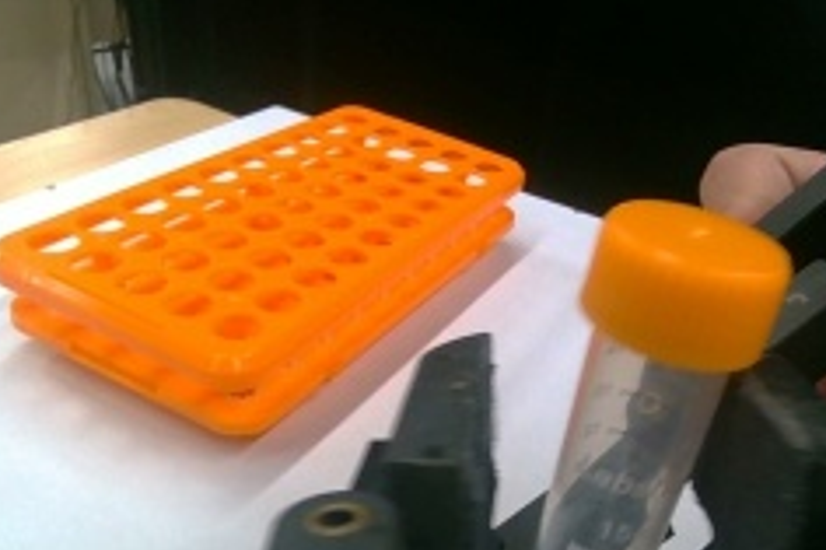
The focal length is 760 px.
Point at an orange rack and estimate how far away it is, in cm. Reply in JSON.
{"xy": [211, 285], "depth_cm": 29.4}
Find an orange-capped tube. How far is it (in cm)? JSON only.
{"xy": [691, 275], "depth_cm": 8.1}
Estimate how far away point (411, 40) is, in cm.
116.6
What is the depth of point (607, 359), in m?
0.09
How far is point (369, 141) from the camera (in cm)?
42.6
